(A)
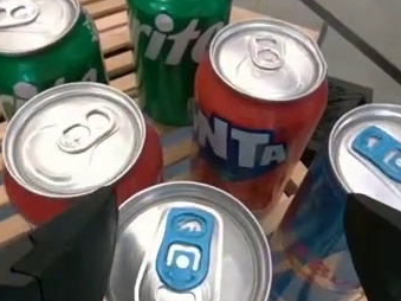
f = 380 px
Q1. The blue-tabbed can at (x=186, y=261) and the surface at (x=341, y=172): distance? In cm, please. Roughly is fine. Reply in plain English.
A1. Taking depth into account, the blue-tabbed can at (x=186, y=261) and the surface at (x=341, y=172) are 6 cm apart.

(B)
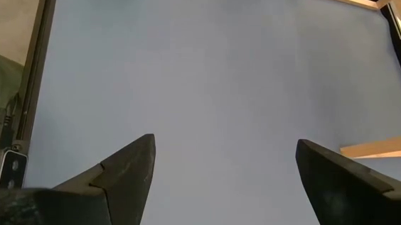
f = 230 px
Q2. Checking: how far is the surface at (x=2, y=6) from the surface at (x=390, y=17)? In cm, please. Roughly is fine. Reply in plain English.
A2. In the real scene, the surface at (x=2, y=6) and the surface at (x=390, y=17) are separated by 81 cm, point to point.

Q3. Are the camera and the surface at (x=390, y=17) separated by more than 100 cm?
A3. nope

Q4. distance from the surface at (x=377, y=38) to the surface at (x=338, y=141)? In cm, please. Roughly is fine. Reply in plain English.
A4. The real-world distance between the surface at (x=377, y=38) and the surface at (x=338, y=141) is approximately 33 cm.

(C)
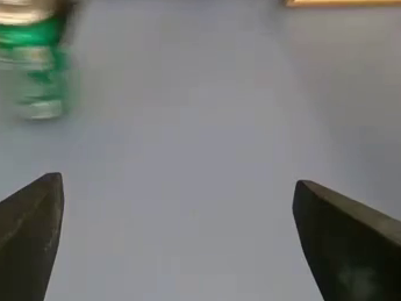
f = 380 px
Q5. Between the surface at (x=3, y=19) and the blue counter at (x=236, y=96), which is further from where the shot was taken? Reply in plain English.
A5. As for the blue counter at (x=236, y=96) and the surface at (x=3, y=19), the farther away is the blue counter at (x=236, y=96).

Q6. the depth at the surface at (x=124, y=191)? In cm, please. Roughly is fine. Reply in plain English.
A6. From the viewpoint of this photo, the surface at (x=124, y=191) is 33 cm away.

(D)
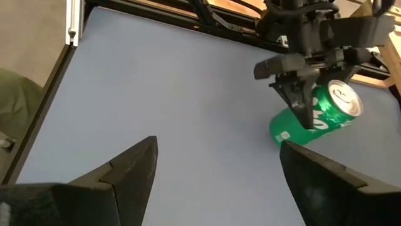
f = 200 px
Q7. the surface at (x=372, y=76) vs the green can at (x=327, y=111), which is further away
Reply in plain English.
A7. From the camera's viewpoint, the farther of the surface at (x=372, y=76) and the green can at (x=327, y=111) is the surface at (x=372, y=76).

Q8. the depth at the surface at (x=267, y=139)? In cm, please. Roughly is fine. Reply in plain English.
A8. Measured from the camera, the surface at (x=267, y=139) is 36 cm away.

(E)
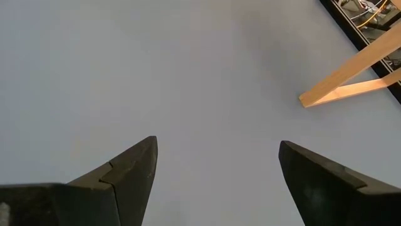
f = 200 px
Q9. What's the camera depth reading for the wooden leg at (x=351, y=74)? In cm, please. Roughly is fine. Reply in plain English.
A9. Looking through the camera, the wooden leg at (x=351, y=74) is about 25 cm away.

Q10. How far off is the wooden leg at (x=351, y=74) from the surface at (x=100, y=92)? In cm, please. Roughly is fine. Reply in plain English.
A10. The segment joining the surface at (x=100, y=92) and the wooden leg at (x=351, y=74) has a length of 30 cm.

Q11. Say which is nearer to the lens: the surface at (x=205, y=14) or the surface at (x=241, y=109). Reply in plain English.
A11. Between the surface at (x=205, y=14) and the surface at (x=241, y=109), the one closer to the camera is the surface at (x=241, y=109).

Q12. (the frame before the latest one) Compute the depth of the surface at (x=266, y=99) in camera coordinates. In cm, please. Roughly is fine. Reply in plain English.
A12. The surface at (x=266, y=99) sits 40 cm from the camera.

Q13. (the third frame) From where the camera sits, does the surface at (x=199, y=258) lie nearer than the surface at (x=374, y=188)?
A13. yep

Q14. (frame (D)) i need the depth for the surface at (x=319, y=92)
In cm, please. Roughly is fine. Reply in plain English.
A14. By my estimate, the surface at (x=319, y=92) is 26 cm from the camera.

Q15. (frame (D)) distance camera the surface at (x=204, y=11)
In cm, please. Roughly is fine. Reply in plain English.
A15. The surface at (x=204, y=11) lies at roughly 40 cm from the camera.

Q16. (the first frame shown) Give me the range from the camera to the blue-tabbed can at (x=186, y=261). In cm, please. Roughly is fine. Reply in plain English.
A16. The distance from the camera to the blue-tabbed can at (x=186, y=261) comes out to 11 cm.

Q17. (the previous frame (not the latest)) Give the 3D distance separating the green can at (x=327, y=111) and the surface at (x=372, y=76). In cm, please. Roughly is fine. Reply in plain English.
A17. The real-world distance between the green can at (x=327, y=111) and the surface at (x=372, y=76) is approximately 40 cm.

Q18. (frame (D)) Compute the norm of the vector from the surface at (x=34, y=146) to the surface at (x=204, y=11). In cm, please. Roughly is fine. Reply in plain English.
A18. The surface at (x=34, y=146) and the surface at (x=204, y=11) are 36 cm apart.

